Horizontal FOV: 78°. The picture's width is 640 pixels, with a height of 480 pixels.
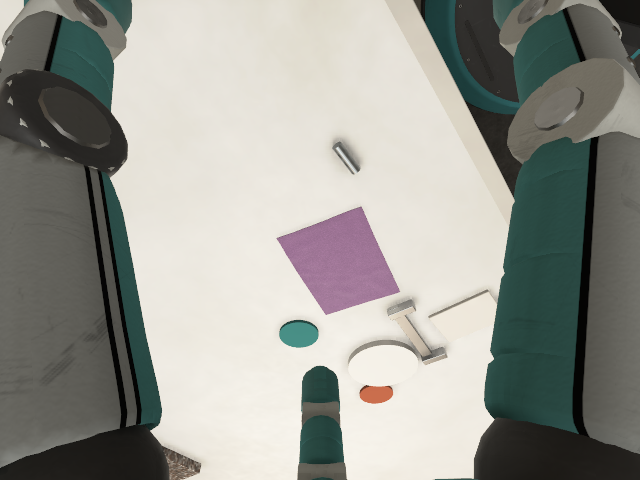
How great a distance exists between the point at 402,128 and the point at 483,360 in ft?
2.03

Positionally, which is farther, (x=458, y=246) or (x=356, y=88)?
(x=458, y=246)

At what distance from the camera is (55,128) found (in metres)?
0.06

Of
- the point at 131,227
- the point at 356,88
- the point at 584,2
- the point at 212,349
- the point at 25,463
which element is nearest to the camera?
the point at 25,463

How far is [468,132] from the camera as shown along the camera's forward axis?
1.872 ft

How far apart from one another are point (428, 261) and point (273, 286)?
0.970 ft

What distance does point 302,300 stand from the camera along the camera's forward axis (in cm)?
78.0

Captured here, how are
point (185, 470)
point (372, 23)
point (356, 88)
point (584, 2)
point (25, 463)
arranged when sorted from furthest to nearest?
point (185, 470) > point (356, 88) > point (372, 23) > point (584, 2) > point (25, 463)

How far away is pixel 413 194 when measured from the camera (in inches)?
24.95

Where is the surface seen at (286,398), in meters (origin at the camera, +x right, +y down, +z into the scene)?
(-0.085, 0.404, 0.999)

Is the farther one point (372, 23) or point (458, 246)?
point (458, 246)

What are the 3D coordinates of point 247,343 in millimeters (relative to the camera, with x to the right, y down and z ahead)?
(-159, 227, 860)

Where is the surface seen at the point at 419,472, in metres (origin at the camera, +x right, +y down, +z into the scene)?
(0.326, 0.762, 1.285)

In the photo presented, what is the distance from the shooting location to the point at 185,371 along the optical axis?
920 mm

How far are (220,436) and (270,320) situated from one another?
1.721ft

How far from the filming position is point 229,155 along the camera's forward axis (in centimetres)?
58.7

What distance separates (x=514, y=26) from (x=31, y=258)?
94 millimetres

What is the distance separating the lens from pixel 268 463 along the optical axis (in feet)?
4.02

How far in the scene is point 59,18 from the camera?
0.07 metres

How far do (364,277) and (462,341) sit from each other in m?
0.30

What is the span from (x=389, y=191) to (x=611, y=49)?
573 mm

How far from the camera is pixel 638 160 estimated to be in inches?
1.96

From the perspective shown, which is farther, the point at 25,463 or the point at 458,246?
the point at 458,246
